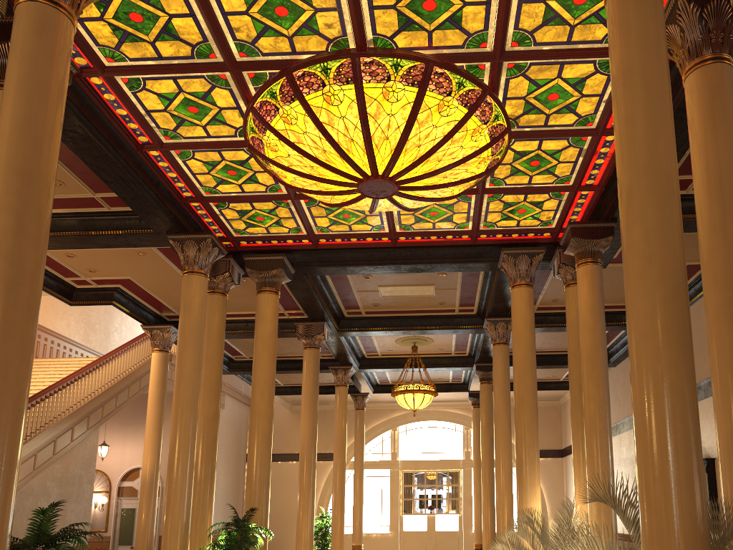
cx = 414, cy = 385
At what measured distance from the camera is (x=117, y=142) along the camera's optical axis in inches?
271

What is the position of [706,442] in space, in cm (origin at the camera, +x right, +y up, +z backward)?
(543, -105, -1159)

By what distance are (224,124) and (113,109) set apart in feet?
3.66

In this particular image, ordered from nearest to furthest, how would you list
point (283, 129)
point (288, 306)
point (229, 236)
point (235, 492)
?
point (283, 129) → point (229, 236) → point (288, 306) → point (235, 492)

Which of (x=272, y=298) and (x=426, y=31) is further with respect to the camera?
(x=272, y=298)

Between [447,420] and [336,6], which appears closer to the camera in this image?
[336,6]

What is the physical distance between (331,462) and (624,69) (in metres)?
22.6

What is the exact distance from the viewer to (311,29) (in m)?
5.46

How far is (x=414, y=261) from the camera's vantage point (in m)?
10.00

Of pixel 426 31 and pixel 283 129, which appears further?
pixel 283 129

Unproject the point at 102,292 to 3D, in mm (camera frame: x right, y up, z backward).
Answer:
(-5939, 1765, -11766)

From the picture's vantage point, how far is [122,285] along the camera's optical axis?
11632 mm

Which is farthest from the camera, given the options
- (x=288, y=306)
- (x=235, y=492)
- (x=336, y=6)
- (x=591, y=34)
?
(x=235, y=492)

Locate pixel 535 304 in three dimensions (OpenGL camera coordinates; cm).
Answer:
(247, 170, -1299)

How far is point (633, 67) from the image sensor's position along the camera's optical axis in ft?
12.5

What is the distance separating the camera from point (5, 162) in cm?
384

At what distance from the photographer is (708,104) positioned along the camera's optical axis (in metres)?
4.67

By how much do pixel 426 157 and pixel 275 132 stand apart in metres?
1.59

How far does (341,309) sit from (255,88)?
7024 mm

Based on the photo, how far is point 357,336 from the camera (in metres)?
15.2

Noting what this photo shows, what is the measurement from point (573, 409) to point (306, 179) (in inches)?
194

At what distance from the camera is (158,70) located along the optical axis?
19.4 feet

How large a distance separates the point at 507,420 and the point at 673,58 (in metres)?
8.15
